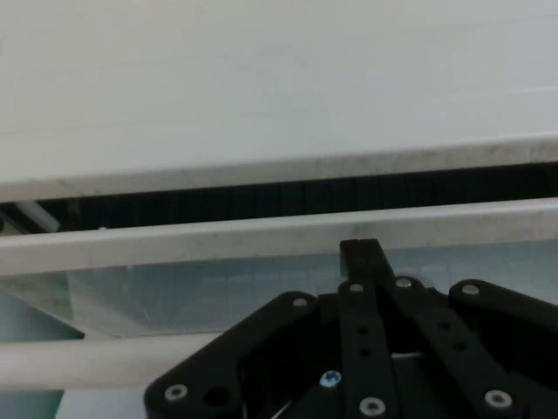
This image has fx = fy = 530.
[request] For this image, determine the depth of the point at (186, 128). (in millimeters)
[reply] The point at (186, 128) has a depth from the camera of 191 mm.
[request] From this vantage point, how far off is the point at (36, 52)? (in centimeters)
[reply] Measured from the camera, the point at (36, 52) is 22.3 cm away.
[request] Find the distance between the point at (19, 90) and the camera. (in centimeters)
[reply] Along the camera's viewing axis, the point at (19, 90) is 21.3 cm out.
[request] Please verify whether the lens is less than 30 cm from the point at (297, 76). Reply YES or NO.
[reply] YES
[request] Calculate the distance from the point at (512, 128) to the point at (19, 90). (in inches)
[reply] The direct distance between the point at (512, 128) and the point at (19, 90) works out to 7.3 in.
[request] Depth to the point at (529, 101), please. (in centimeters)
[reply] The depth of the point at (529, 101) is 17.7 cm.
